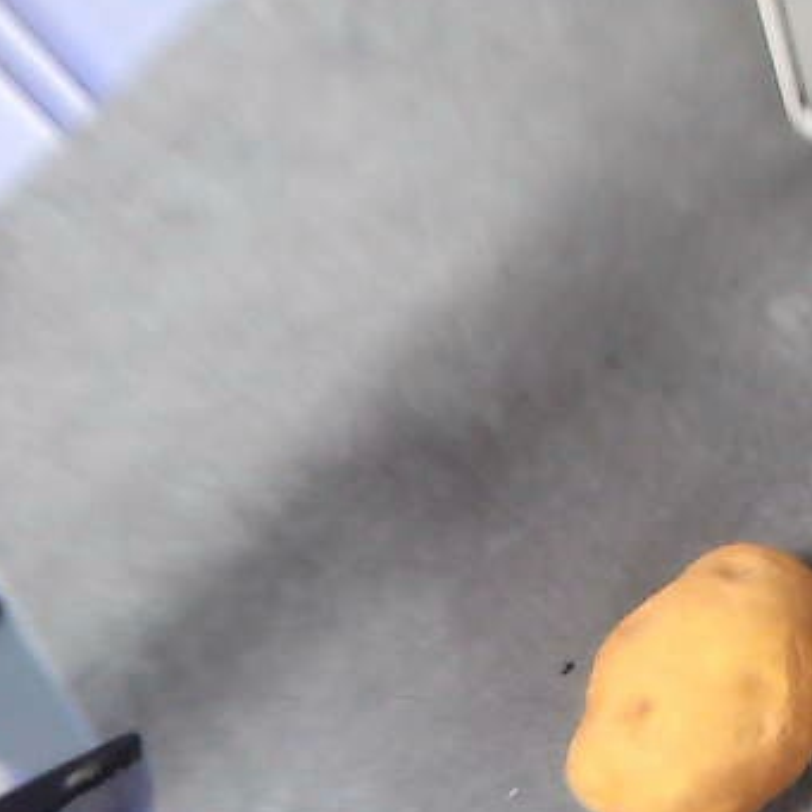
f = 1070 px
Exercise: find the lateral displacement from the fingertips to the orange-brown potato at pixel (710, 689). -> Looks like 0.049 m to the right.
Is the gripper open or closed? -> It's not clear from this photo, because too little of the gripper is in view.
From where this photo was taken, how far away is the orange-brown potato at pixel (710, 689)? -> Roughly 0.285 m.
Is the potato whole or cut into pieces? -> The potato is whole.
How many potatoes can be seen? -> One
